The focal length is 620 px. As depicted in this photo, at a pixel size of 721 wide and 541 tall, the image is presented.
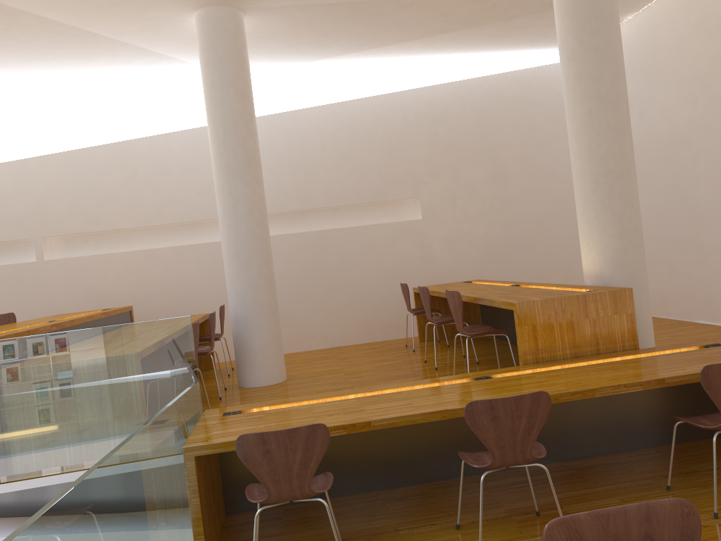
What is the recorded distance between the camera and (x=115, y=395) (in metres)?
3.48

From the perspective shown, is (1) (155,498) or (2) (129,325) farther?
(2) (129,325)

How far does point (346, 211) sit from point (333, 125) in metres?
1.02

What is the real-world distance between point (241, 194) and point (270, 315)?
3.51ft

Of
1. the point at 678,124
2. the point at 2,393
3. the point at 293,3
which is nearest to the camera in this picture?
the point at 2,393

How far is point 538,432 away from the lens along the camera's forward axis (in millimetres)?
2721

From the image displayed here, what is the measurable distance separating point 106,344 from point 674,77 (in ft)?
18.3

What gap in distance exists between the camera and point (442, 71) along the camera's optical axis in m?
7.59

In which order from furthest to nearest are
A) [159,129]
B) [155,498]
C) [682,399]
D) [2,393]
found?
[159,129], [682,399], [2,393], [155,498]

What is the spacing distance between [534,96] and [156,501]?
6.58 metres

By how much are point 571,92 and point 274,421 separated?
309cm

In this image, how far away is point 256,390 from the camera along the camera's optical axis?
5.19 meters

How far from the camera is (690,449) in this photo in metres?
3.73

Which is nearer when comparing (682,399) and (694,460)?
(694,460)

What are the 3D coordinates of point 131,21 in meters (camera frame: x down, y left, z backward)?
(-2.20, 2.03, -5.53)

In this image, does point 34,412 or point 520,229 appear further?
point 520,229

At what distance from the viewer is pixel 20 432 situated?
3384 mm

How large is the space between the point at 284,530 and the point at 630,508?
7.17 ft

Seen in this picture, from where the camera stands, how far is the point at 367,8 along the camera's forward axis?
5.64m

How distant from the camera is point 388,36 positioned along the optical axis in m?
6.37

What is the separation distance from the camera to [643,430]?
3.82 meters

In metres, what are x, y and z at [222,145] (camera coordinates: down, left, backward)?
(-1.07, 1.18, -5.33)

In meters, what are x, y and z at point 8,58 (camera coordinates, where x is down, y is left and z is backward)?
(-2.05, 3.40, -6.02)
